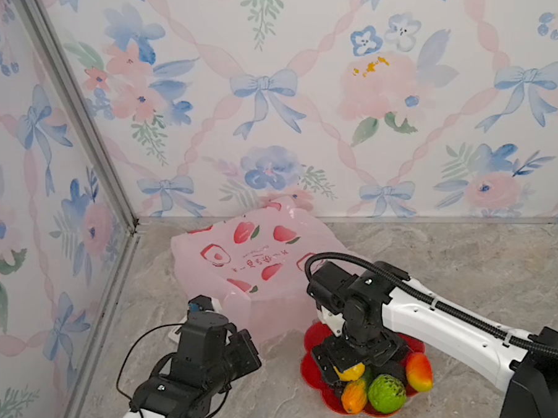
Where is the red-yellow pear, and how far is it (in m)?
(420, 373), 0.875 m
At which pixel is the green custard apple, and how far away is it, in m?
(387, 395), 0.829 m
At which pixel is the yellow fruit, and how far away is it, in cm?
(355, 372), 86.1 cm
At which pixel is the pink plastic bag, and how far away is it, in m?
(253, 264), 0.980 m
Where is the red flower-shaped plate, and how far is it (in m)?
(311, 375), 0.919 m
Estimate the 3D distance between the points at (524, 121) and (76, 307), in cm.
110.1
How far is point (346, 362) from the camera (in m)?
0.751
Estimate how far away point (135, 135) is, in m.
1.085
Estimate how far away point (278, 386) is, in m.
0.946
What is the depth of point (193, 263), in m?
0.964
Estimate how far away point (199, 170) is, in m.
1.166
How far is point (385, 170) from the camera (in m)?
1.174
